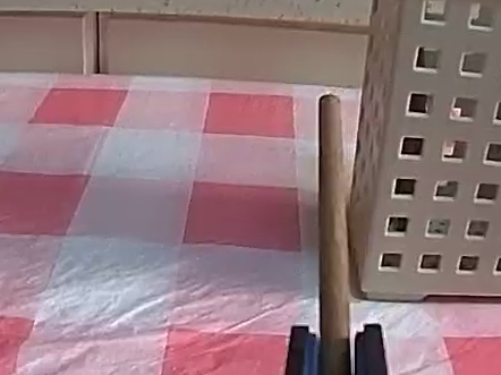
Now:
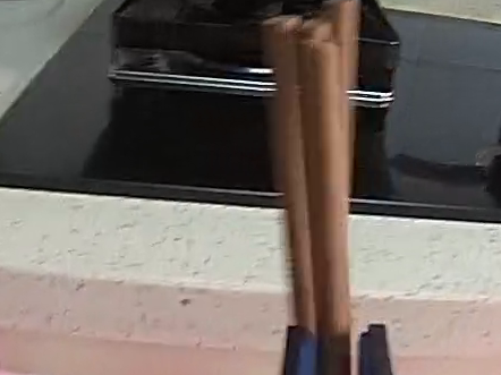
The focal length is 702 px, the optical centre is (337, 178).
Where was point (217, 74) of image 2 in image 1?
out of view
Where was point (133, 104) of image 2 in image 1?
out of view
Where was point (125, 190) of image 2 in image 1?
out of view
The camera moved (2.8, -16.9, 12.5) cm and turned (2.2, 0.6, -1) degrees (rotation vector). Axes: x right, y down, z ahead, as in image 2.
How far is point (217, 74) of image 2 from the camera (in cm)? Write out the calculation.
In image 1: out of view, so can't triangulate
Depth by eye ~ 50.9 cm
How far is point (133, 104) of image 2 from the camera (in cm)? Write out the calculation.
In image 1: out of view, so can't triangulate
Depth by eye ~ 46.8 cm
